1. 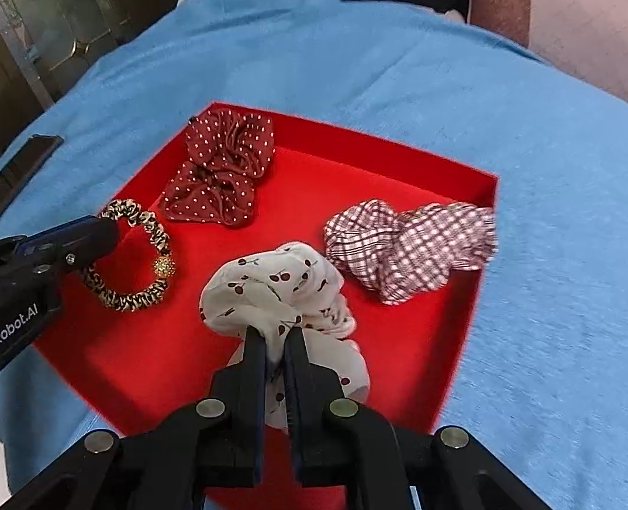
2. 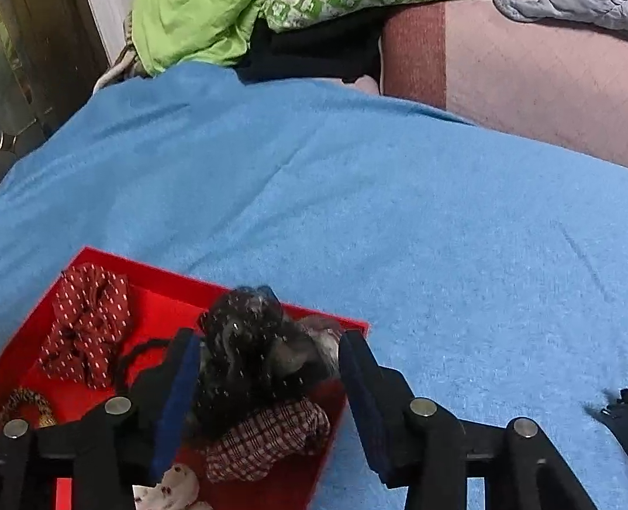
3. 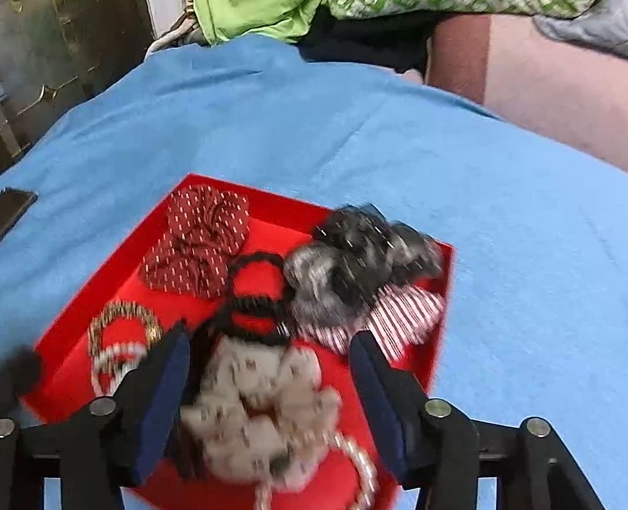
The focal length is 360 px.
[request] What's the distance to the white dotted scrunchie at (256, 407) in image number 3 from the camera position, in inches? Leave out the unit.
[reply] 7.2
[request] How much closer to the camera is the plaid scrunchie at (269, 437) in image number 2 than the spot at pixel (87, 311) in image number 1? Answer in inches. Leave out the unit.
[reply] 2.2
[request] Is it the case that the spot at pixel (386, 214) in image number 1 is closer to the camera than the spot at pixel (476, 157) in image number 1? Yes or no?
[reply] Yes.
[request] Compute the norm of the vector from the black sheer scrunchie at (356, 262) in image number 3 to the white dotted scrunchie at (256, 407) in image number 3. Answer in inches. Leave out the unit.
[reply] 3.8
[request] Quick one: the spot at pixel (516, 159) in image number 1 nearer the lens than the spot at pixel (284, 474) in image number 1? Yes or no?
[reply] No.
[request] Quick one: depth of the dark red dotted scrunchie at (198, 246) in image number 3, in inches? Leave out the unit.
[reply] 10.1
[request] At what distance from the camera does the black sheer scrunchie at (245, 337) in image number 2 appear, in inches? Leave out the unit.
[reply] 6.4
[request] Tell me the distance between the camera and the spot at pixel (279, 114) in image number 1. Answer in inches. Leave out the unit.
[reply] 10.2
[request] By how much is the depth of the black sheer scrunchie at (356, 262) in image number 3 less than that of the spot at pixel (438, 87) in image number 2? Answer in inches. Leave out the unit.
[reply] 10.1
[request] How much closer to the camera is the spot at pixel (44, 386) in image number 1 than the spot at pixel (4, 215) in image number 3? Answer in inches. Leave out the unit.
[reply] 5.0
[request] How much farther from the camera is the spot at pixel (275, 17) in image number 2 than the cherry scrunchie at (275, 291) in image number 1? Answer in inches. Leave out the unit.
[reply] 13.7
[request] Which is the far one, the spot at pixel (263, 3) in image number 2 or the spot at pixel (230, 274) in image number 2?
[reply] spot at pixel (263, 3) in image number 2
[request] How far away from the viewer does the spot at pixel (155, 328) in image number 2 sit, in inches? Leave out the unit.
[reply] 9.5
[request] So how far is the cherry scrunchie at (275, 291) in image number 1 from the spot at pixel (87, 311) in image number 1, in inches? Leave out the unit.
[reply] 6.0
